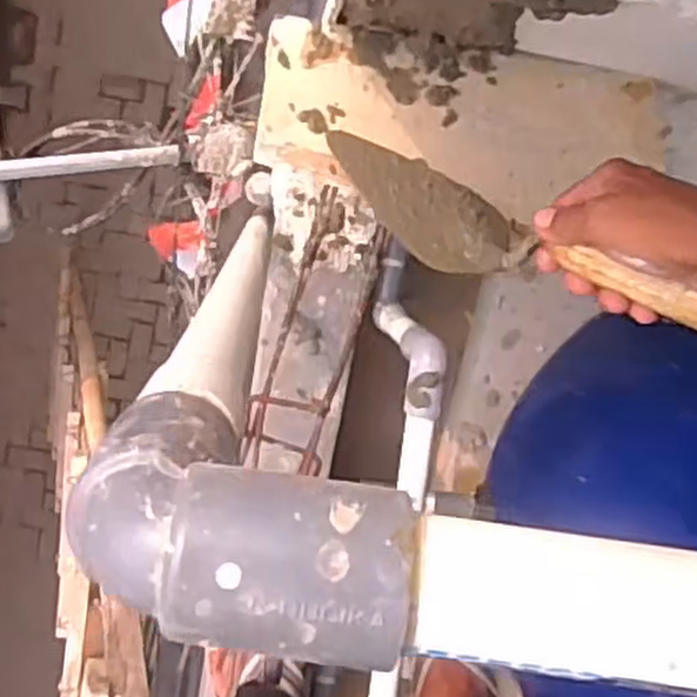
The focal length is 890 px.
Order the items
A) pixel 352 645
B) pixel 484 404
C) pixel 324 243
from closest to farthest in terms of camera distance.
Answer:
pixel 352 645, pixel 324 243, pixel 484 404

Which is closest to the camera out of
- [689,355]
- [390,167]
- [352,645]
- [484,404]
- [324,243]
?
[352,645]

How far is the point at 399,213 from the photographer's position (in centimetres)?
62.3

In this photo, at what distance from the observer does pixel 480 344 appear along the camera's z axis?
1.08m

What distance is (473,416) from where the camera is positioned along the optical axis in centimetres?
109.4

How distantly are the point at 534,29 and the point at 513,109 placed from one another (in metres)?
0.10

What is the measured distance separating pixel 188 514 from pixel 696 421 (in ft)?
2.15

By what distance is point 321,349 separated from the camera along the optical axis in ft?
3.04

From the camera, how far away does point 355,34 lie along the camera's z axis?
72.4 cm

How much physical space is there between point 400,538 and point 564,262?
17.38 inches

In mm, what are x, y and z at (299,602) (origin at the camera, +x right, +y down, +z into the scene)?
(-9, 44, 157)

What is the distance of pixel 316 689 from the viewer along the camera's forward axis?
1059 millimetres

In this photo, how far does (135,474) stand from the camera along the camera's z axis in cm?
17.1

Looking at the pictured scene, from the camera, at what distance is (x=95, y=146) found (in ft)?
3.16

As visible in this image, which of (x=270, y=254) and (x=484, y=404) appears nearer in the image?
(x=270, y=254)

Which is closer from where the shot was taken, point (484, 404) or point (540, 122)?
point (540, 122)

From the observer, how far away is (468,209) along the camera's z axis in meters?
0.64

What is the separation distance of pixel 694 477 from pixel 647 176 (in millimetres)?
290

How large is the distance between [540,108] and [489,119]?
0.05 m

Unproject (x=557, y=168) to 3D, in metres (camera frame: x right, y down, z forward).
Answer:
(0.166, -0.145, 0.726)

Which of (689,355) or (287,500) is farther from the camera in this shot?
(689,355)

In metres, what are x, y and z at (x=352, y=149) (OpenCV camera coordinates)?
(0.002, -0.146, 0.651)

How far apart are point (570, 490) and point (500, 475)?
0.634ft
